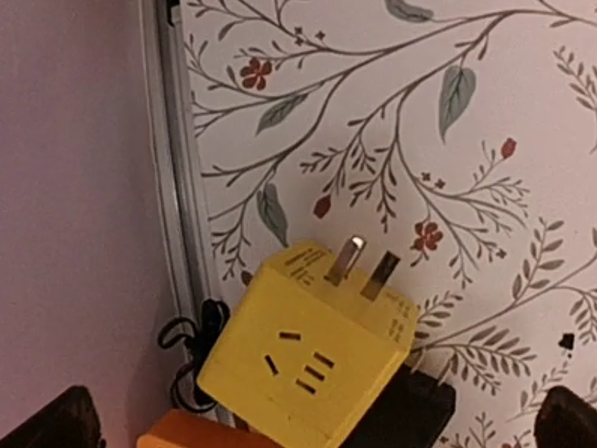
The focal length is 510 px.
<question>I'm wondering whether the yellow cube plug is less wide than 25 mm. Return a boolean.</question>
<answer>false</answer>
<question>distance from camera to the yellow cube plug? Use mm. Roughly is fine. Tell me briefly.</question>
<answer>The camera is 166 mm from the yellow cube plug.</answer>
